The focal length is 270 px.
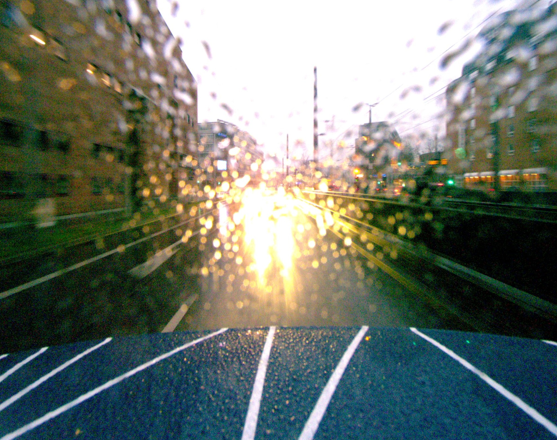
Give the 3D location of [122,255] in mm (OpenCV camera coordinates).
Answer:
(-4201, 916, 7420)

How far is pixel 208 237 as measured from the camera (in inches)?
376

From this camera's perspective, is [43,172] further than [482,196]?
No

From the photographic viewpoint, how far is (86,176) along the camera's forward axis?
1413cm

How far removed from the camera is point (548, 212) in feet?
40.6

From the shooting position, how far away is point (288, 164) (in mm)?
42573

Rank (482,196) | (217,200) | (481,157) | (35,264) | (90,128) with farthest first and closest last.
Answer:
1. (481,157)
2. (217,200)
3. (482,196)
4. (90,128)
5. (35,264)

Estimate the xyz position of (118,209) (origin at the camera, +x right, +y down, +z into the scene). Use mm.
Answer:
(-10105, -728, 17057)

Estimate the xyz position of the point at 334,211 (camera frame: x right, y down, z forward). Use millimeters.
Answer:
(2301, -393, 11407)

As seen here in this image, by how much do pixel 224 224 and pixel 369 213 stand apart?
707cm

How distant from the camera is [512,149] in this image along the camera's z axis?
40.1 meters

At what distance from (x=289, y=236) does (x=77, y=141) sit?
12122 millimetres

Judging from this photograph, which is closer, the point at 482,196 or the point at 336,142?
the point at 336,142

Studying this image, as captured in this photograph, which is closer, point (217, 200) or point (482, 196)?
point (482, 196)

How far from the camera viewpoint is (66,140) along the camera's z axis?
12633 mm

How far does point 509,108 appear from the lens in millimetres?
39618

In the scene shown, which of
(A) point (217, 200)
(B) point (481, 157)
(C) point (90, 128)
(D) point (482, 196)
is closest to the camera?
(C) point (90, 128)

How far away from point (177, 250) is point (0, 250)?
4.81m

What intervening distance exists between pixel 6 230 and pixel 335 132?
15.2m

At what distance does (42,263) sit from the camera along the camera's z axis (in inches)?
278

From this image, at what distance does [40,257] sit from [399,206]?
20.5 m

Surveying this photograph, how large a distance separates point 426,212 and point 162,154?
30794 mm

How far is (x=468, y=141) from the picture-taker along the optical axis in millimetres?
48571
